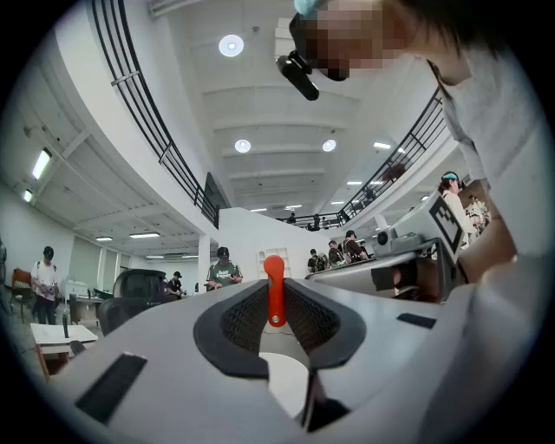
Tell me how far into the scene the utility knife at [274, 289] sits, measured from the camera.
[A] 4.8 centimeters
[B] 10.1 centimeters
B
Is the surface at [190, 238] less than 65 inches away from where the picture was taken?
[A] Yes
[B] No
B
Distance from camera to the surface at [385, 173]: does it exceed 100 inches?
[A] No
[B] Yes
B
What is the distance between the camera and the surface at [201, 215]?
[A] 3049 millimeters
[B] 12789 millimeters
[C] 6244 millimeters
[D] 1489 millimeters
A
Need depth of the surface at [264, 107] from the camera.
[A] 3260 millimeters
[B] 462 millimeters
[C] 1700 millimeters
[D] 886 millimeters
A
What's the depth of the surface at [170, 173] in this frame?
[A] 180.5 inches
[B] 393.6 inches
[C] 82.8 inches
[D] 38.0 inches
C
